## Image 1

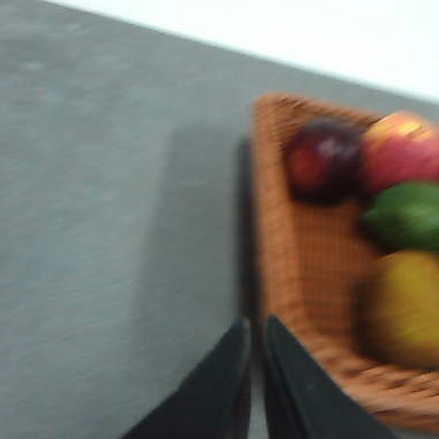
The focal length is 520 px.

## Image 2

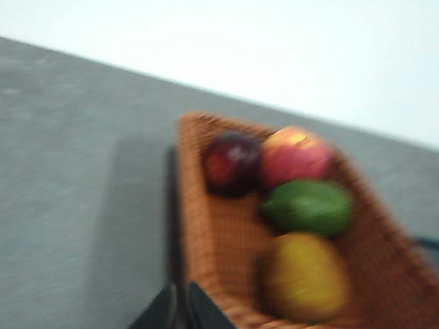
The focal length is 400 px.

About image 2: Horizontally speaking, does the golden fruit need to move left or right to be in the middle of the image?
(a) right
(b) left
(b)
